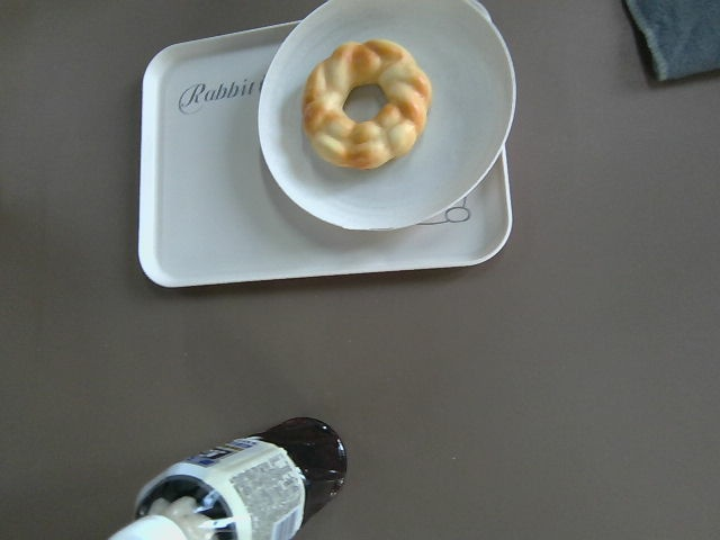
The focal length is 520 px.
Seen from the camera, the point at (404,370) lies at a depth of 15.1 in.
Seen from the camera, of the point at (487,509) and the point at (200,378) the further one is the point at (200,378).
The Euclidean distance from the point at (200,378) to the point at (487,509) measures 9.3 in.
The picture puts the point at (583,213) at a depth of 14.7 in.
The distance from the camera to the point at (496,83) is 15.1 in.
